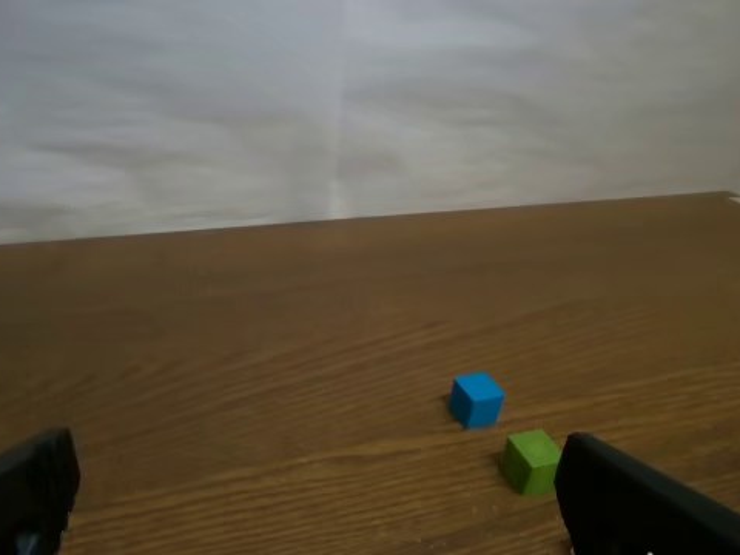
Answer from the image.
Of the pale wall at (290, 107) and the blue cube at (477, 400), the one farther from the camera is the pale wall.
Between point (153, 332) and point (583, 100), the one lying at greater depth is point (583, 100).
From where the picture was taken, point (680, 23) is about 77 cm away.
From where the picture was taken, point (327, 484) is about 31 cm away.
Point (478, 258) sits 63 cm from the camera.
